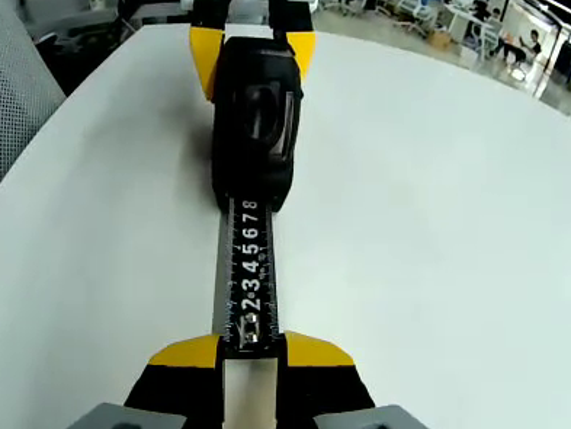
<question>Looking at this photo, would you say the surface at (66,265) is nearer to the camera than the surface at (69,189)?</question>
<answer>yes</answer>
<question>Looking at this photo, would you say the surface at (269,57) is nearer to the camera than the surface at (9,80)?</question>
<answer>yes</answer>
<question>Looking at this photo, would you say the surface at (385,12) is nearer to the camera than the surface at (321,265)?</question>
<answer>no</answer>
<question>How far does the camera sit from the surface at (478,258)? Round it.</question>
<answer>19 centimetres</answer>
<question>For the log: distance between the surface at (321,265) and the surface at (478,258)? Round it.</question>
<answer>12 centimetres</answer>
